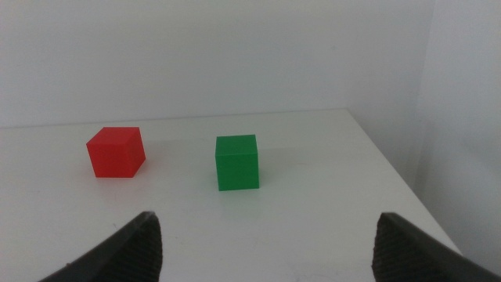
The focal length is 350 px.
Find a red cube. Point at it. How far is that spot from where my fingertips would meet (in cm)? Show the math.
Where the fingertips would meet: at (270, 234), depth ≈ 11.9 cm
Red cube: at (116, 152), depth ≈ 46.3 cm
Ahead = object depth - fingertip depth = 46.3 - 11.9 = 34.4 cm
Right of the fingertips ≈ -18.2 cm
Down from the fingertips ≈ -1.6 cm
Total distance = √(ahead² + right² + down²) = √(34.4² + (-18.2)² + (-1.6)²) = 39.0 cm
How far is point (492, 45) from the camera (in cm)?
47.3
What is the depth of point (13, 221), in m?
0.403
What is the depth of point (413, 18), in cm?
60.5
